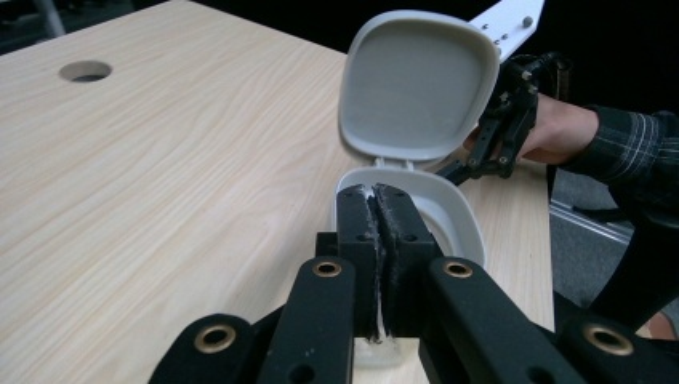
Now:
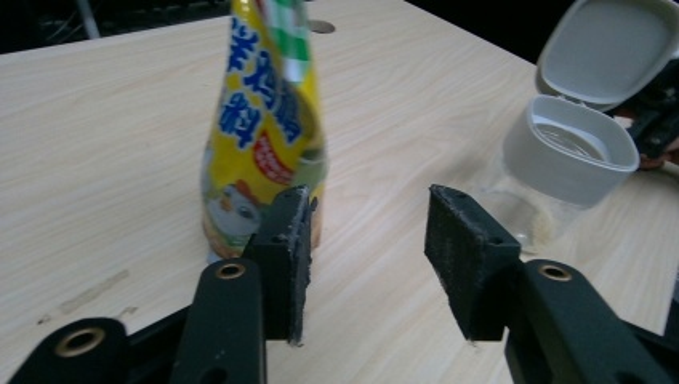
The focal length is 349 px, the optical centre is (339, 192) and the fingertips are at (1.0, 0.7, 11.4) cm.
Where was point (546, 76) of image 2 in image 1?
[353, 134]
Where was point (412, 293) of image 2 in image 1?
out of view
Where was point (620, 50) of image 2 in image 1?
[432, 91]
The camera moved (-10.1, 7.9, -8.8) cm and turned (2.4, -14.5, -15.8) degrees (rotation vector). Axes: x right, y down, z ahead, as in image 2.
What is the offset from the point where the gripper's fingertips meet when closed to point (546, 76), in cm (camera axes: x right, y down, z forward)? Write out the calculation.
Same point in image 1: (353, 134)
Lens distortion: small
Corrected for the turn = (353, 134) rotated by (-2.4, 14.5, 15.8) degrees = (457, 165)
Disparity in x = 457 - 546 = -89 px
Pixels from centre = 457 - 339 = 118 px
Depth = (focal length * move right - pixels from centre * move ahead) / disparity = (349 * (-10.1) - 118 * (-8.8)) / (-89) = (-3524.9 - (-1038.4)) / (-89) = -2486.5 / (-89) = 27.9 cm
Right of the camera: about 16.8 cm
Down from the camera: about -9.4 cm
From the fingertips = (right, down, depth) - fingertips = (16.8, -9.4, 27.9) - (1.0, 0.7, 11.4) = (15.8, -10.1, 16.5) cm
Would closing now pinch that exact spot? no
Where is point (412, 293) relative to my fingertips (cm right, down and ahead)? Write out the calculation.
Same point in image 1: out of view, so can't triangulate
Depth by eye: about 25.1 cm
Right of the camera = (x - centre x) * depth / focal length = (412 - 339) * 25.1 / 349 = 5.3 cm
Down from the camera = (y - centre y) * depth / focal length = (293 - 192) * 25.1 / 349 = 7.3 cm
From the fingertips = (right, down, depth) - fingertips = (5.3, 7.3, 25.1) - (1.0, 0.7, 11.4) = (4.3, 6.6, 13.7) cm
Would closing now pinch that exact spot? no
